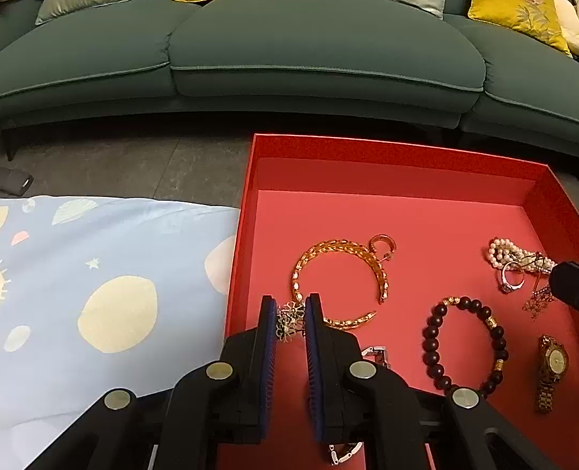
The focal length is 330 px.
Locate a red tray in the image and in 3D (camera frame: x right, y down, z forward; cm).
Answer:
[554,208], at (21.2, -1.9, 20.4)

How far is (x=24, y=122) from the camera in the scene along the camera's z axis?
27.64 inches

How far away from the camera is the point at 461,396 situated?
6.5 centimetres

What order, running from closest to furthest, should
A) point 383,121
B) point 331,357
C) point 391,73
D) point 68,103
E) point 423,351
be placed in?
point 331,357 → point 423,351 → point 391,73 → point 68,103 → point 383,121

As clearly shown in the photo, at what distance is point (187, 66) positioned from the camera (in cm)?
60.5

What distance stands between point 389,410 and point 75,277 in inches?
7.98

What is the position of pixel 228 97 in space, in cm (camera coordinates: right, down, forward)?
(-13.7, -30.6, 69.0)

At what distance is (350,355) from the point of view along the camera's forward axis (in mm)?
89

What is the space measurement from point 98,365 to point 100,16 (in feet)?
3.036

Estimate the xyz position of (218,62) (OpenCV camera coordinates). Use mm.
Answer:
(-145, -348, 597)

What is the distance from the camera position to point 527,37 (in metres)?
0.708

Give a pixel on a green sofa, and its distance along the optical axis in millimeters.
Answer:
(291, 42), 583 millimeters

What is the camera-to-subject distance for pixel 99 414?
59mm

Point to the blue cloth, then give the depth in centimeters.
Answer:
(23, 320), 16.0 centimeters

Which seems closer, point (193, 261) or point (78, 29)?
point (193, 261)

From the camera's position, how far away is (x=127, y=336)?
166mm

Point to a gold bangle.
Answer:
(334, 278)

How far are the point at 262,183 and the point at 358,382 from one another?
0.584 ft

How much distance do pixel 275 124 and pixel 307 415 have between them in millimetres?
942

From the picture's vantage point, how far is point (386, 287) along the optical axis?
0.609ft

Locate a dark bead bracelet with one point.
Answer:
(463,347)

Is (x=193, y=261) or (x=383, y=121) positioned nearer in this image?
(x=193, y=261)

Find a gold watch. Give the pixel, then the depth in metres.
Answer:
(551,371), 0.141 metres
